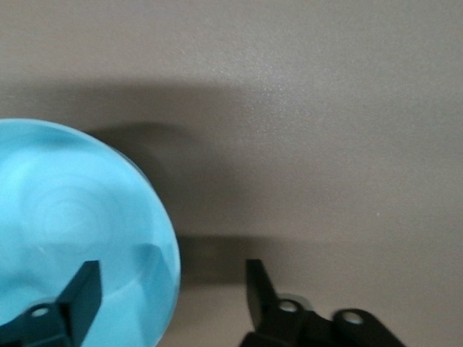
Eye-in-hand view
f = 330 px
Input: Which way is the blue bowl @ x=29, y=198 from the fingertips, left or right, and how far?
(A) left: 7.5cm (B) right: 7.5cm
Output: (A) left: 7.5cm
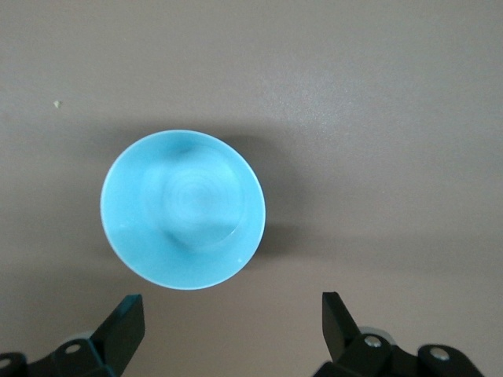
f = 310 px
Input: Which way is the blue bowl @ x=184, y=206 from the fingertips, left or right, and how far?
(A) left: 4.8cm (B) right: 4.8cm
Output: (A) left: 4.8cm
